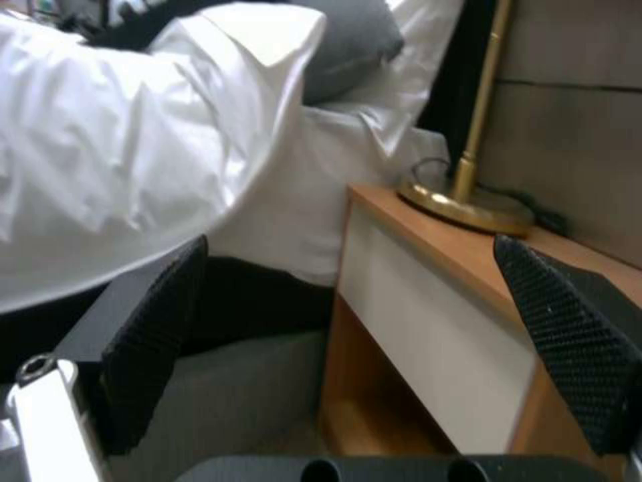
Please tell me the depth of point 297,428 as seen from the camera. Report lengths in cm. 74.3
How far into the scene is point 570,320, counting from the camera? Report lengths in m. 0.082
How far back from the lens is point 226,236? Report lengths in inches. 20.8
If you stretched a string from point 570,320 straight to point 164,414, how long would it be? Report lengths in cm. 59.9
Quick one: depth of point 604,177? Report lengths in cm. 52.4
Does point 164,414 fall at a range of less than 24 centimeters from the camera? No.
